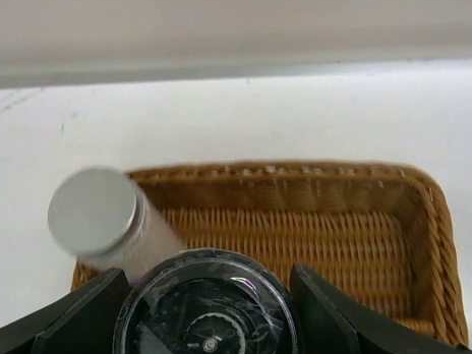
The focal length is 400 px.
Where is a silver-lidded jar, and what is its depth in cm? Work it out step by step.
Position in the image: (103, 220)
Endpoints: (72, 254), (145, 198)
Apparent size = √((145 - 72)² + (254 - 198)²) = 92 px
True size ≈ 5.4 cm
Depth = focal length × true size / apparent size = 400 × 5.4 / 92 = 23.5 cm
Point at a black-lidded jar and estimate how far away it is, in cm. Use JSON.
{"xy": [210, 343], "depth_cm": 12.3}
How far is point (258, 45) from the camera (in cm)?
46.1
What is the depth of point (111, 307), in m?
0.128
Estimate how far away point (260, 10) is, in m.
0.414
